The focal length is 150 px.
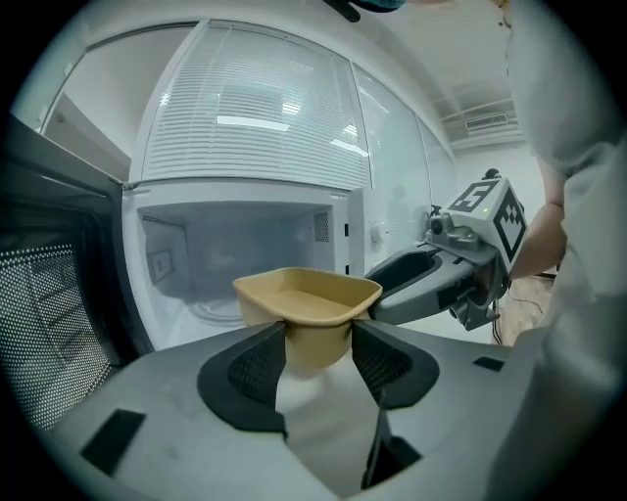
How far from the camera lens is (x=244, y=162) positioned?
48.4 centimetres

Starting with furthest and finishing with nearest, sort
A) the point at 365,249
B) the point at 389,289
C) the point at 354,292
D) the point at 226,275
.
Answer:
the point at 226,275 > the point at 365,249 > the point at 389,289 > the point at 354,292

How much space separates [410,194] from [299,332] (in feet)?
4.56

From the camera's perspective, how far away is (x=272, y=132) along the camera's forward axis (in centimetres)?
52.1

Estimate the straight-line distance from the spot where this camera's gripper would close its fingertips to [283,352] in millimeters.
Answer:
41

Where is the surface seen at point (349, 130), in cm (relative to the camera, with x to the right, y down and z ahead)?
(19.2, -70.5, 71.7)

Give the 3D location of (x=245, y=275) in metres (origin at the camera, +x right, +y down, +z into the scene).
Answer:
(-0.219, 0.077, 0.429)

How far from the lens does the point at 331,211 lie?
0.831 feet

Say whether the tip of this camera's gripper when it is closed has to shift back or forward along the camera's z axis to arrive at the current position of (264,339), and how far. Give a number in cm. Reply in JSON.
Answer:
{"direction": "back", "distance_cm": 4.4}

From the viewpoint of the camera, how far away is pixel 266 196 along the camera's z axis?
0.19m

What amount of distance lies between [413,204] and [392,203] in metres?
0.38

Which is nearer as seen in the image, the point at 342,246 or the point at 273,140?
the point at 342,246

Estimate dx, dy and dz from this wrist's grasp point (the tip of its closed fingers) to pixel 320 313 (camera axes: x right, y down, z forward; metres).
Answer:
(-0.004, 0.006, 0.022)

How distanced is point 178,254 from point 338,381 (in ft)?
1.38

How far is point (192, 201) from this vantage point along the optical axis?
138 mm

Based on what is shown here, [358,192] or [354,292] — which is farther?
[358,192]

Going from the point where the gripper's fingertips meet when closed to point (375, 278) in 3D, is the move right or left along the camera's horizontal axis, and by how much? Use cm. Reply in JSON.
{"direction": "right", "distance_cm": 6.4}

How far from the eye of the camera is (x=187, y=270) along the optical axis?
1.029 ft

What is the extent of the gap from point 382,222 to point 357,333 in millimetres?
228

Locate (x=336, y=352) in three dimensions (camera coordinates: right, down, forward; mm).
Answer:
(15, 76, 96)

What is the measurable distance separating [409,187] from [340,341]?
4.493ft

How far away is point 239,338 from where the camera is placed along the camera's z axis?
6.2 centimetres

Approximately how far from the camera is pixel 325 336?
0.09 metres

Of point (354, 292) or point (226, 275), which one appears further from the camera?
point (226, 275)

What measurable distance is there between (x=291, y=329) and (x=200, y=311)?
23.4 cm

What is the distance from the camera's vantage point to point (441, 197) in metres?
1.58

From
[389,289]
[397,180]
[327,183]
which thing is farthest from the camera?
[397,180]
